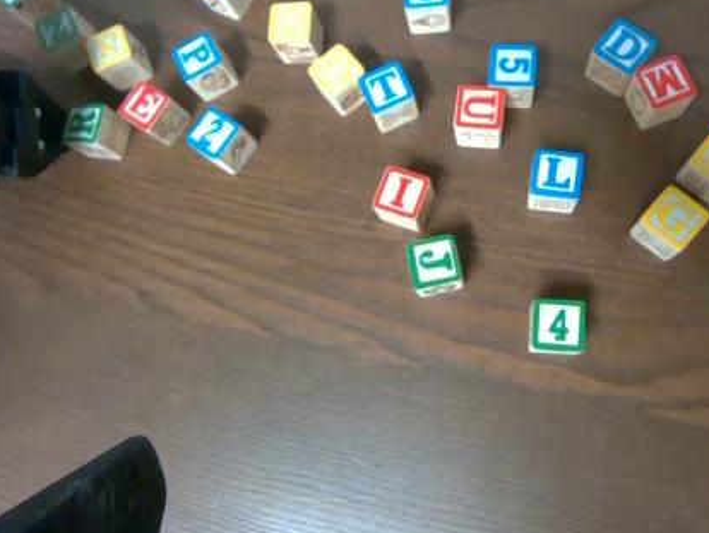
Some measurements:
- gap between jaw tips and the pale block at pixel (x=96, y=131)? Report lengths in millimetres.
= 391
